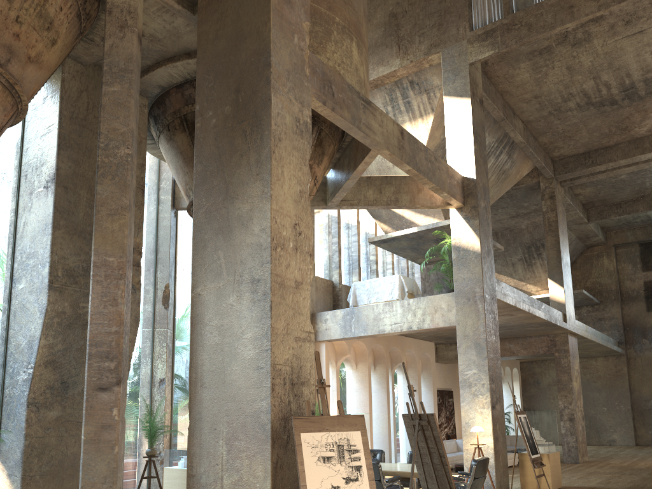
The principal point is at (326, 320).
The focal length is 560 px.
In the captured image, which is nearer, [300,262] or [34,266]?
[300,262]

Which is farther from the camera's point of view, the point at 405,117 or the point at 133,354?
the point at 133,354

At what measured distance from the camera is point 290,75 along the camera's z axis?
18.3 feet

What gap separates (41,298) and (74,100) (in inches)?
108

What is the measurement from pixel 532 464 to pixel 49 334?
26.9ft

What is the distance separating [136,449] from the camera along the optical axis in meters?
40.8

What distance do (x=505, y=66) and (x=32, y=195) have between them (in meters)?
10.5

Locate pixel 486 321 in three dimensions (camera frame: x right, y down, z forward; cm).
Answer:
(312, 2, 1091)

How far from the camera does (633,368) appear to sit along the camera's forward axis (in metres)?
24.1

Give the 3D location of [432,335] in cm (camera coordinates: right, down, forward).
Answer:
(326, 48, 1709)

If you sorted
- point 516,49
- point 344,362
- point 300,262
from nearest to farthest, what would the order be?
point 300,262
point 516,49
point 344,362

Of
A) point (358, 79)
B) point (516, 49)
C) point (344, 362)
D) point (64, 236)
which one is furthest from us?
point (344, 362)

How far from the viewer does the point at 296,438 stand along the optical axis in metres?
4.58

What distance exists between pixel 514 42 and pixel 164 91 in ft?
23.5

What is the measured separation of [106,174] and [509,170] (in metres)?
14.2

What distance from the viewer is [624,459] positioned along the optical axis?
17.5 m

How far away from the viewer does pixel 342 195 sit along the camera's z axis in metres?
10.7

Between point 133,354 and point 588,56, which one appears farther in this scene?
point 133,354

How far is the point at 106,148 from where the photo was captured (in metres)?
5.61

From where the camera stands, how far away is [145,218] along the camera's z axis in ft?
146

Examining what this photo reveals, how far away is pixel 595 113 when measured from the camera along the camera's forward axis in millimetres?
14973

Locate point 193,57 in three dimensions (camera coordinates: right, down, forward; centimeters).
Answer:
(-180, -357, 761)

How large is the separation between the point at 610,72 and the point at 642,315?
14.2 metres
